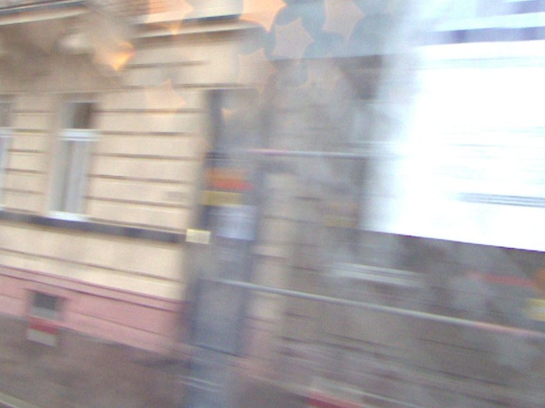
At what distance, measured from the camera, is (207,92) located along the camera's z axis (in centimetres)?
850

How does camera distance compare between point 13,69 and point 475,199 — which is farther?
point 13,69

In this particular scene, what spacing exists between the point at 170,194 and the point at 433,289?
3829 millimetres

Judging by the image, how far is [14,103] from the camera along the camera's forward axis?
10.7 metres

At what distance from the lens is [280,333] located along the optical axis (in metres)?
7.35

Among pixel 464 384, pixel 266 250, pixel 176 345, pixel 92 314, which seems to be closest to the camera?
pixel 464 384

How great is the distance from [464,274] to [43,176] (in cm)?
674

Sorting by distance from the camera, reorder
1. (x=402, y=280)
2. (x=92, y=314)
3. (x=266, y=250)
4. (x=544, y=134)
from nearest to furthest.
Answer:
1. (x=544, y=134)
2. (x=402, y=280)
3. (x=266, y=250)
4. (x=92, y=314)

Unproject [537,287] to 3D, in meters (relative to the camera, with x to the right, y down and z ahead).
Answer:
(2.63, 0.80, 6.19)

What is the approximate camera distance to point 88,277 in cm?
923

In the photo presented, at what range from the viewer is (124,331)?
28.3 ft

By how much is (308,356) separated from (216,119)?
11.1 ft

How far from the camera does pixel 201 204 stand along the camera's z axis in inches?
338

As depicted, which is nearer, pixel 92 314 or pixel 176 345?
pixel 176 345

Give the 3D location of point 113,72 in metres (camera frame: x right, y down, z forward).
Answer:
(-2.20, -1.74, 9.15)

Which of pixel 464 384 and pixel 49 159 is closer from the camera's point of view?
pixel 464 384

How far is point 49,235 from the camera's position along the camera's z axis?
9.83m

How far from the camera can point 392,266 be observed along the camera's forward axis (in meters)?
7.51

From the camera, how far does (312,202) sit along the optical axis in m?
7.39

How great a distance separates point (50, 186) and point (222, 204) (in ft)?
10.9

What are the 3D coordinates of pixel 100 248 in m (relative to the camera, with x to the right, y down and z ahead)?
(-2.42, 0.62, 9.13)

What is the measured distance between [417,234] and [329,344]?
9.43ft

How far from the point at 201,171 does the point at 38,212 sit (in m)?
3.11
